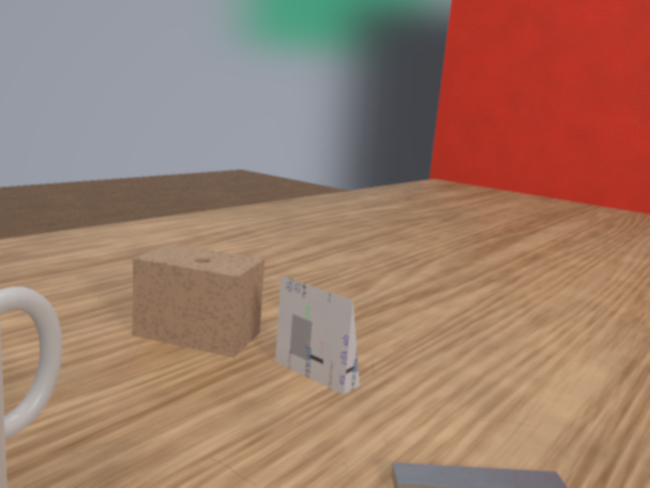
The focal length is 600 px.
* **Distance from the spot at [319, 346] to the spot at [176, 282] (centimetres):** 10.9 centimetres
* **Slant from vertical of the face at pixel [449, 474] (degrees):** 90 deg
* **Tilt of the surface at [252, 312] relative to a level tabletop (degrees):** 90 deg
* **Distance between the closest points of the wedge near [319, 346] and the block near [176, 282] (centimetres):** 2.7 centimetres
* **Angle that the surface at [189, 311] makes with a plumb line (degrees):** 0 deg
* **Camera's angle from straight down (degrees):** 76 deg
